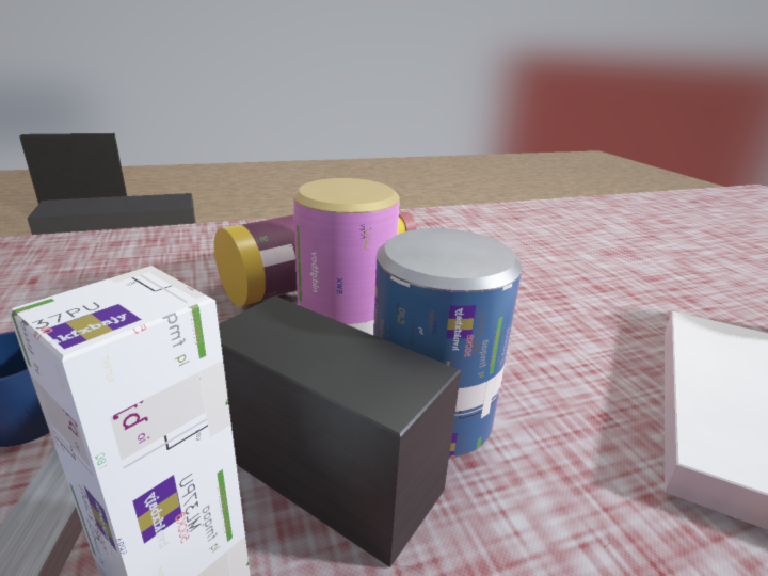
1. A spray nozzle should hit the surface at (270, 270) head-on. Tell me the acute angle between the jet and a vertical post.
81°
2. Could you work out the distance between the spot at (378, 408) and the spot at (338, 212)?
16 cm
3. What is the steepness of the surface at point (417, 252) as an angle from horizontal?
0°
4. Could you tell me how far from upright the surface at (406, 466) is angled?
0°
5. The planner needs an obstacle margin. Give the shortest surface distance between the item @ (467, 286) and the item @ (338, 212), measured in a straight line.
5 cm
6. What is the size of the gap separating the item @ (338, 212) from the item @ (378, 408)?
6 cm
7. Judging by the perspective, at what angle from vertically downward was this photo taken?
63°
